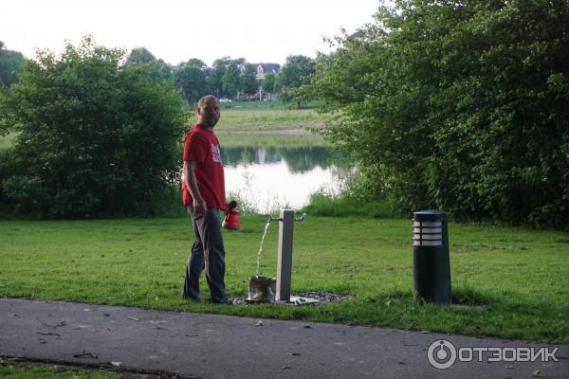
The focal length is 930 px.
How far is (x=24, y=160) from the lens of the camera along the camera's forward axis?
23.7 metres

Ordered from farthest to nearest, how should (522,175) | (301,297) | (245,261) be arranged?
(522,175) > (245,261) > (301,297)

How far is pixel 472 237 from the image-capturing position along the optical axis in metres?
18.6

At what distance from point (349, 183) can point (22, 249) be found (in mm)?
13353

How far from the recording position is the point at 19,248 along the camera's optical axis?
1630 centimetres

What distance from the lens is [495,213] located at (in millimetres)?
20859

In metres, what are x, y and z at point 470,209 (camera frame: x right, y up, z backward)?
(4.33, -0.47, -21.61)

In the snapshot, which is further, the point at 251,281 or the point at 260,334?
the point at 251,281

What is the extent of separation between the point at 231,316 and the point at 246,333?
2.61 ft

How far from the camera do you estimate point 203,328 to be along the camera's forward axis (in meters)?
8.20

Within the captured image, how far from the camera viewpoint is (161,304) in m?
9.33

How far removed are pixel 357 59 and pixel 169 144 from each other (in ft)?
17.8

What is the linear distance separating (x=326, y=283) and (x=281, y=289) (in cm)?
154

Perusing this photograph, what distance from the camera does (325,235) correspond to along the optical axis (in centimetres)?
1944

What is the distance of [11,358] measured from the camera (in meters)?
7.07

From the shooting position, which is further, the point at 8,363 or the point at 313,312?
the point at 313,312

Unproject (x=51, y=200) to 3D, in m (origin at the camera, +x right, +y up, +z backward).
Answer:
(-5.87, -0.28, -23.45)

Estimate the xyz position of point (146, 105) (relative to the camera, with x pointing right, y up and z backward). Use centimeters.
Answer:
(-361, 219, -2430)

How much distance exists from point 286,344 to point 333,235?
39.4 ft

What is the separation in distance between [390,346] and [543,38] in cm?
1252

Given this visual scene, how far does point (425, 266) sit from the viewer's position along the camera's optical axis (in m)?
9.30

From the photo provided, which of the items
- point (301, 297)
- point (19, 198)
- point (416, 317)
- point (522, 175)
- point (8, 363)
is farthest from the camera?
point (19, 198)

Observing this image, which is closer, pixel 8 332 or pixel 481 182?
pixel 8 332
